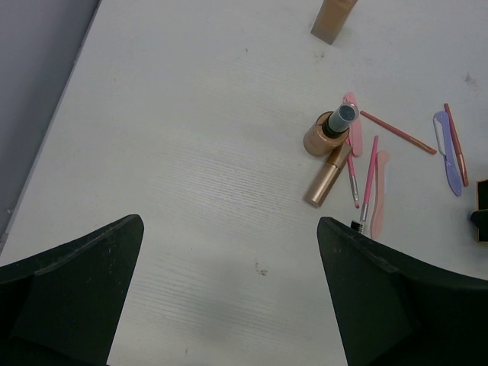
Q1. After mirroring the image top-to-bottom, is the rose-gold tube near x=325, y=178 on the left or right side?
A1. Right

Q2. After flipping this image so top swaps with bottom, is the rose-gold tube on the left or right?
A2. Right

